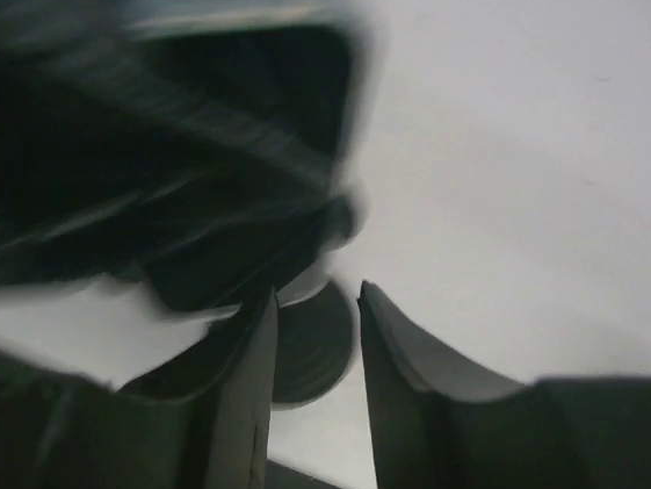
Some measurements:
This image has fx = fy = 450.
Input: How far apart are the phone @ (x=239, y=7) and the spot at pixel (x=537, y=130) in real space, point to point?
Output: 0.441m
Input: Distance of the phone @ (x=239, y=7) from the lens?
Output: 0.096m
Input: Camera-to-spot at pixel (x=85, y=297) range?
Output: 0.338m
